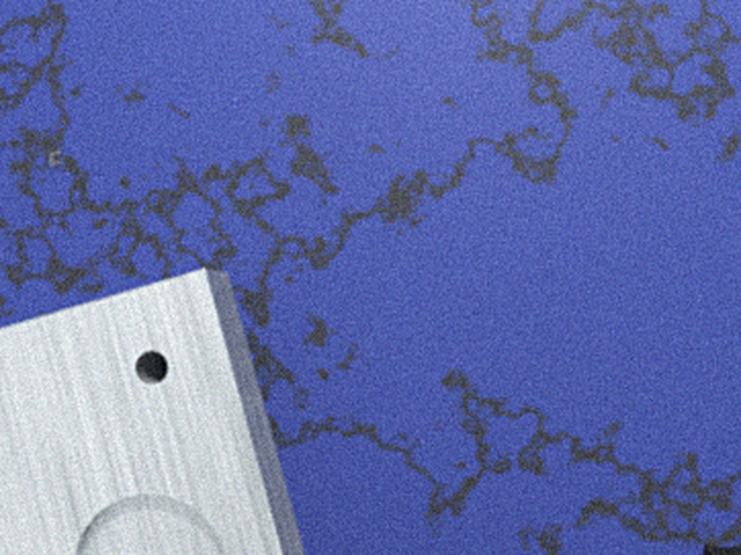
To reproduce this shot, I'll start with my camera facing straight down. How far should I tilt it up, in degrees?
4
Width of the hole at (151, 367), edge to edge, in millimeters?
7
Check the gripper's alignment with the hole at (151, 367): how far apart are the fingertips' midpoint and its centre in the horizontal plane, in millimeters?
61
